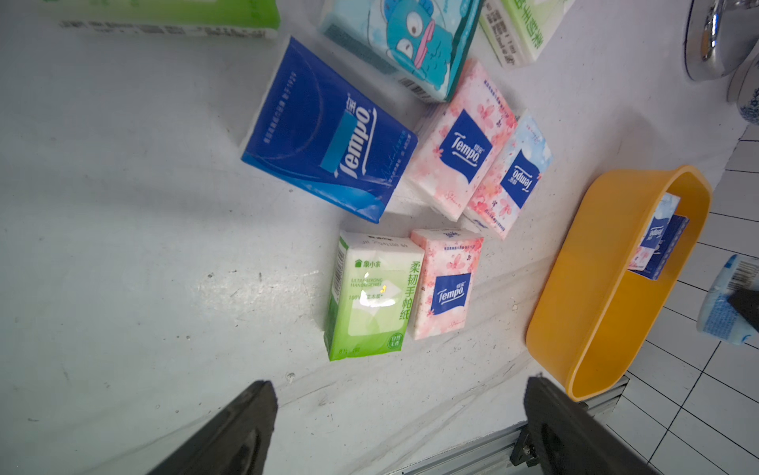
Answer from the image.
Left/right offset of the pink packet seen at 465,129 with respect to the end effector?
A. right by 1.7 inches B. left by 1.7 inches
A
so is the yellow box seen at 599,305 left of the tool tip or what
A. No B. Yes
A
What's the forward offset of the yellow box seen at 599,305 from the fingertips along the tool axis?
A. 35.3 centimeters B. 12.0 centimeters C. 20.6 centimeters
B
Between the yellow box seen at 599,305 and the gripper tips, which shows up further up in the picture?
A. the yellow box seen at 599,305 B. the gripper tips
A
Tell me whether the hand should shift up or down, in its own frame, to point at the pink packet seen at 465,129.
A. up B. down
A
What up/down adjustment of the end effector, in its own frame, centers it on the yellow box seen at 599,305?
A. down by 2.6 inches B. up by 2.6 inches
A
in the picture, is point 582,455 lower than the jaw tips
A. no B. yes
B
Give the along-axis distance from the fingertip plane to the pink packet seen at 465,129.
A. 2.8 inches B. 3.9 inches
B
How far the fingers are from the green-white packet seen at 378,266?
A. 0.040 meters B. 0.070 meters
B
